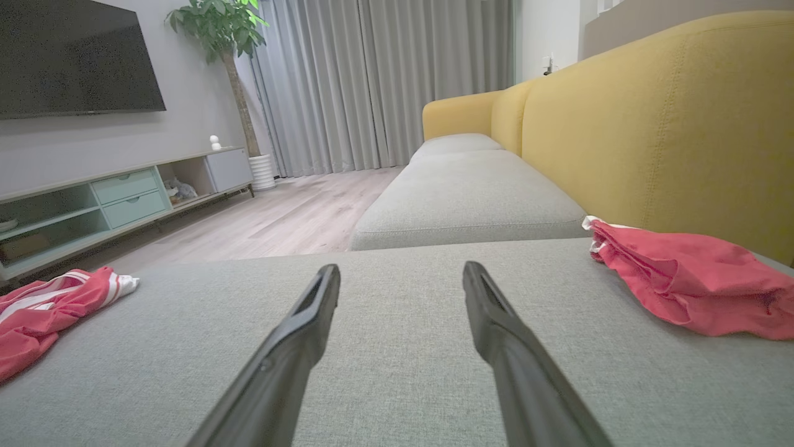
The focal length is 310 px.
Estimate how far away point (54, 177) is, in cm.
179.4
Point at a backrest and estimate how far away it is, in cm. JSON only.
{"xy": [657, 135], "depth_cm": 50.3}
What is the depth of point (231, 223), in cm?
229.0
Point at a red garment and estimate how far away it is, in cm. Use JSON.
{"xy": [698, 280], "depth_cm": 24.0}
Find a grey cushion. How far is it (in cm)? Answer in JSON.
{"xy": [472, 196], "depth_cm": 76.8}
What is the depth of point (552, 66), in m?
1.93
